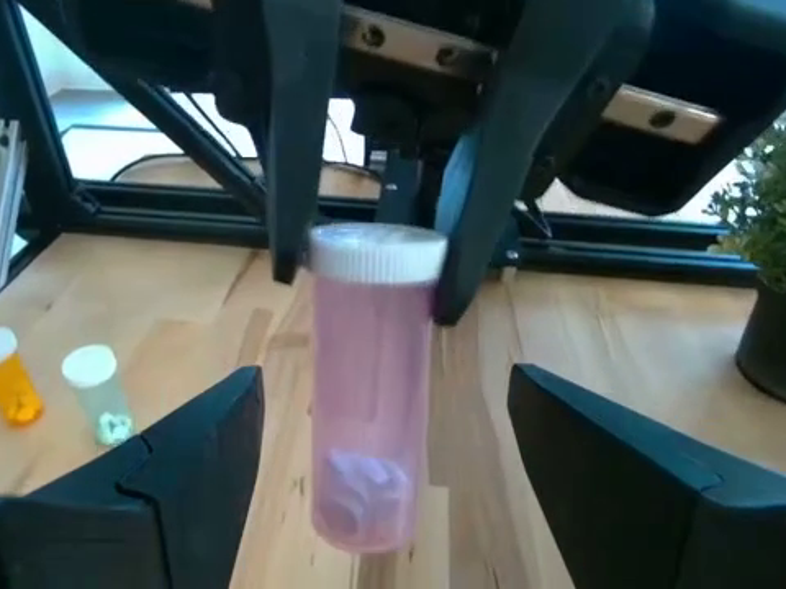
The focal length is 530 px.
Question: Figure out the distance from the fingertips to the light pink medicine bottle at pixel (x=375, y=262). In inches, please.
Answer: 1.1

